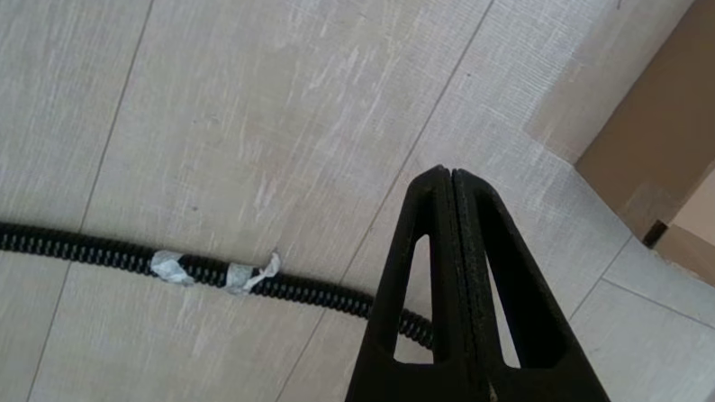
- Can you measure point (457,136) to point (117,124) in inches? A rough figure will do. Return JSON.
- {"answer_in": 10}
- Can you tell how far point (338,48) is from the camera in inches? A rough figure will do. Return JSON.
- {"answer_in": 16}
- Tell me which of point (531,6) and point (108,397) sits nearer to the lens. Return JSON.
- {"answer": "point (531,6)"}
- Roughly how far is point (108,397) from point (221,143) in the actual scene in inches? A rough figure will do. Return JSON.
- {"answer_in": 11}
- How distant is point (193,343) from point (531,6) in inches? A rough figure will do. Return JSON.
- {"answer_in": 15}
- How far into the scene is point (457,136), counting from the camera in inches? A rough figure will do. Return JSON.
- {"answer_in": 17}
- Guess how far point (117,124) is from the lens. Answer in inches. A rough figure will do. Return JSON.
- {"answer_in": 17}
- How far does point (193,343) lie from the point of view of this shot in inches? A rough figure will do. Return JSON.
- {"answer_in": 20}
